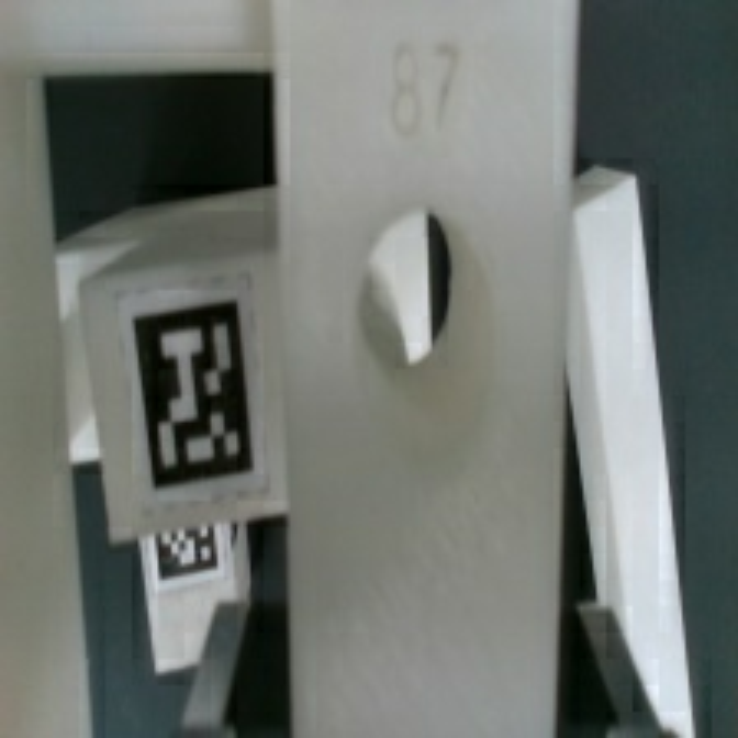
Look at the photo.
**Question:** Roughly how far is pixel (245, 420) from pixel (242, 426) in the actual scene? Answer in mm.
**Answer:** Just about 1 mm.

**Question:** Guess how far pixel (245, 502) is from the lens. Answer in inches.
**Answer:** Estimated at 4.1 in.

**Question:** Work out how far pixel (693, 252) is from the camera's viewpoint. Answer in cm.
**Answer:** Around 20.3 cm.

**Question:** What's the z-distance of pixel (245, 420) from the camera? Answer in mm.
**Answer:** It's roughly 101 mm from the lens.

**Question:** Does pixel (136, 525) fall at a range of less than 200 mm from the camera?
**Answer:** Yes

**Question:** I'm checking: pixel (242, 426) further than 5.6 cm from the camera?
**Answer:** Yes

